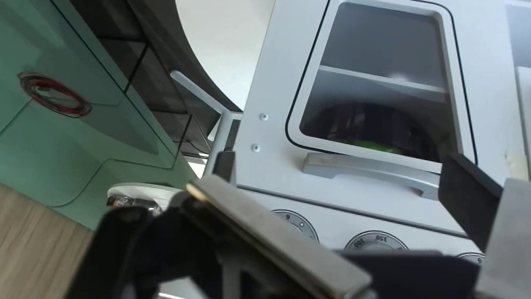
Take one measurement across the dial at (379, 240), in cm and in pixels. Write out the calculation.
Actual span ≈ 4.2 cm
Edge pixels: (350, 240), (400, 240)
Apparent span = 400 - 350 = 50 px
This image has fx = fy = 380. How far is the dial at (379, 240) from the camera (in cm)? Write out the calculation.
Depth = focal length × actual span / apparent span = 380 × 4.2 / 50 = 31.9 cm
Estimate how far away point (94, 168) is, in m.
2.447
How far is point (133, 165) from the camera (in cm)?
250.3
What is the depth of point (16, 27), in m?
1.448
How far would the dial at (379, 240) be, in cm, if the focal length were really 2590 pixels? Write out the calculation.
Depth = focal length × actual span / apparent span = 2590 × 4.2 / 50 = 217.6 cm
